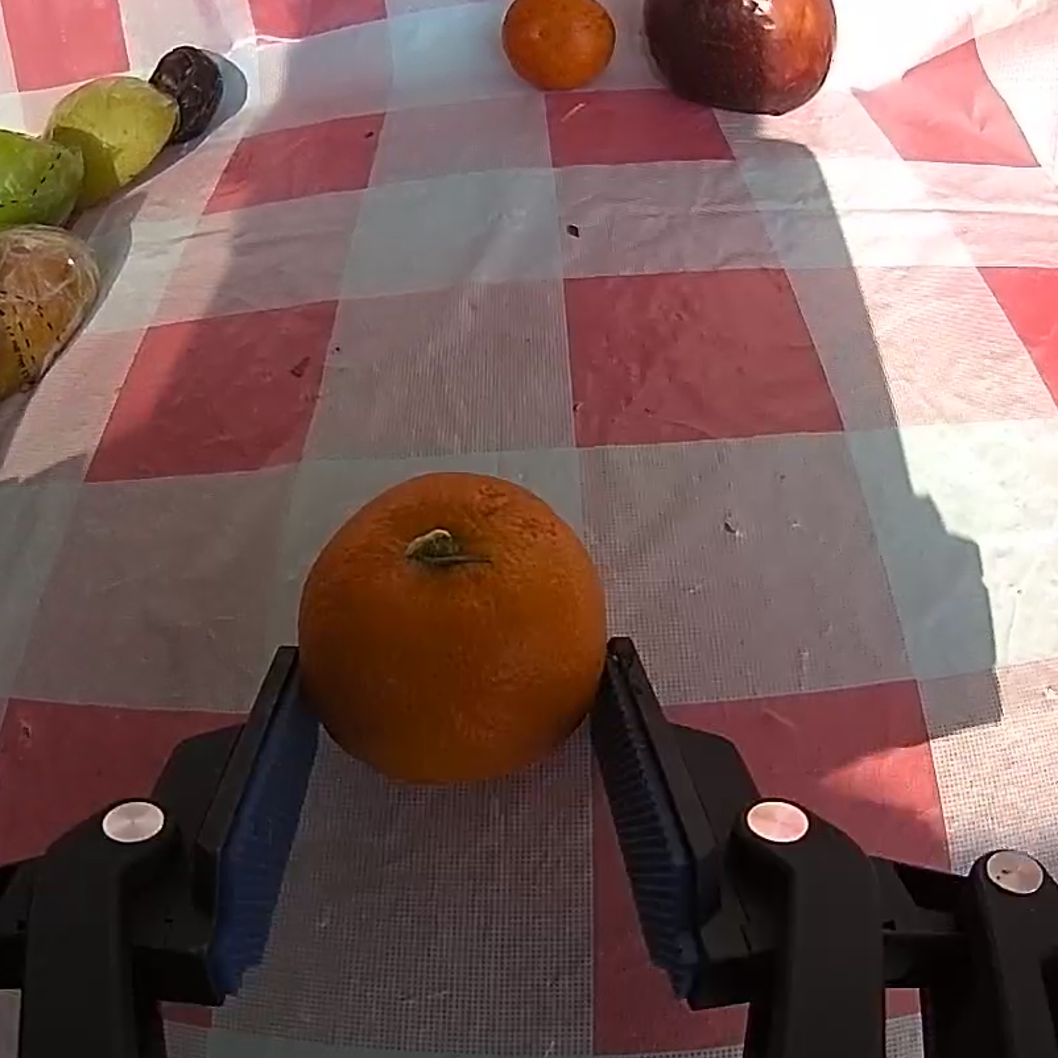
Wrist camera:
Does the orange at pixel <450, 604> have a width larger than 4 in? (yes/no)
no
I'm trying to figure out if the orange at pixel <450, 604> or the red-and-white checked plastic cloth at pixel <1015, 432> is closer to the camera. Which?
the orange
